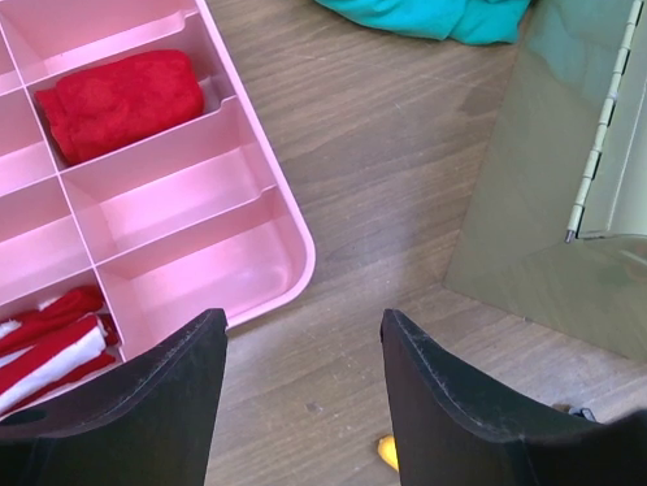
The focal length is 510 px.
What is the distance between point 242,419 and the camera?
1.116 feet

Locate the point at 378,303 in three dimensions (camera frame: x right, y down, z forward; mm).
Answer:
(39, 43, 362)

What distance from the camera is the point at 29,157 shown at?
0.359m

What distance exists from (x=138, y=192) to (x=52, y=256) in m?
0.072

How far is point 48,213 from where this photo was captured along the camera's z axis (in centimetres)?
33.8

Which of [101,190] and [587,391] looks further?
[587,391]

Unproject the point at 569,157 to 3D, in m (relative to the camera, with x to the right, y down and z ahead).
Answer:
(0.110, -0.038, 0.227)

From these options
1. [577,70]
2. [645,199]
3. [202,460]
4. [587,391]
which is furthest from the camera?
[587,391]

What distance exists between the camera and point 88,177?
0.313m

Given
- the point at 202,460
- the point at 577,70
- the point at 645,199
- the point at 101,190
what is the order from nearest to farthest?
the point at 202,460, the point at 645,199, the point at 577,70, the point at 101,190

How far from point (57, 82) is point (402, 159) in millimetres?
232

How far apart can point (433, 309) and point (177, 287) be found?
181 mm

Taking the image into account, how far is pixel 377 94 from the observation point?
392 millimetres

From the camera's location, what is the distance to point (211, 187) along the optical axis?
365mm

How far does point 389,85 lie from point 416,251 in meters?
0.131

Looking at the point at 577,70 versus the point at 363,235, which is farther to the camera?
the point at 363,235

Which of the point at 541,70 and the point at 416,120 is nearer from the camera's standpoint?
the point at 541,70

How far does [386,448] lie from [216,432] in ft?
0.374

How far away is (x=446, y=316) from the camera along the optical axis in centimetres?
36.4

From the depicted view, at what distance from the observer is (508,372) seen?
360mm

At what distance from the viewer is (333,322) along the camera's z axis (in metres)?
0.357

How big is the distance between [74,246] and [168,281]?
69 millimetres

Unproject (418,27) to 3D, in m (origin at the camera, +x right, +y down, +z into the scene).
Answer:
(0.072, -0.162, 0.386)
